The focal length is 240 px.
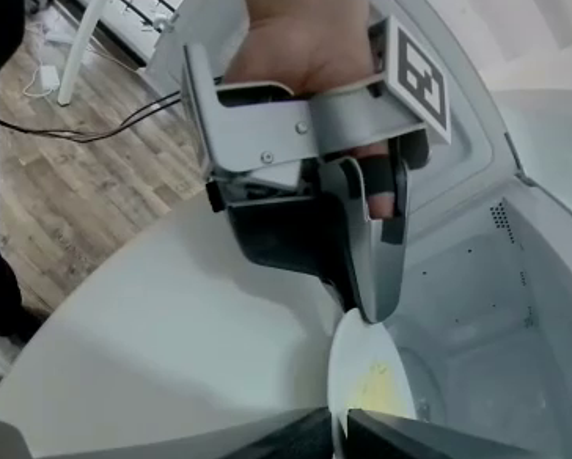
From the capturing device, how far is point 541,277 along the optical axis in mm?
154

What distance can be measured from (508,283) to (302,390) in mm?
298

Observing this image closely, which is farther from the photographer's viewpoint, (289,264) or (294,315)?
(294,315)

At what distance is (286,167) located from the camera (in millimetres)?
116

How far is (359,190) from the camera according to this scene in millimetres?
128

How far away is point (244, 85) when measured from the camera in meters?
0.110

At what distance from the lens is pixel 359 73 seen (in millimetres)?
105

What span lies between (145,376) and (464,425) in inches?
16.06

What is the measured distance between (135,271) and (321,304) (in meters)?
0.195

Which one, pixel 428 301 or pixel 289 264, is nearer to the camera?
pixel 289 264

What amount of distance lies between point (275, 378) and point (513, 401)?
0.346 metres

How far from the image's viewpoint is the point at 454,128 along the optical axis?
0.620 feet

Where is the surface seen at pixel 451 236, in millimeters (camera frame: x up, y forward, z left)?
(1, 227, -181)

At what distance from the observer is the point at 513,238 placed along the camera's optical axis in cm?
19.2

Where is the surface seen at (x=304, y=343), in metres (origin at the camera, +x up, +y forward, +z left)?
(-0.112, 0.219, -0.015)

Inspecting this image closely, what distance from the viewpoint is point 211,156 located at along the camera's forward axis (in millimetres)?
103

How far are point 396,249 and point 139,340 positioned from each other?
0.174 meters

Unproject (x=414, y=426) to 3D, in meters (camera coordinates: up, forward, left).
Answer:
(-0.071, 0.059, -0.045)

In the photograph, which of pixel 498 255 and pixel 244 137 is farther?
pixel 498 255

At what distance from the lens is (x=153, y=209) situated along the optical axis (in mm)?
1075

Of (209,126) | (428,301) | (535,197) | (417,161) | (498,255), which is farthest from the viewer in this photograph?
(428,301)

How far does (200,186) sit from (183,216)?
120.8cm

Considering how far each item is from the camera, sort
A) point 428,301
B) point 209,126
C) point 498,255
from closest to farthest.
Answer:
point 209,126
point 498,255
point 428,301
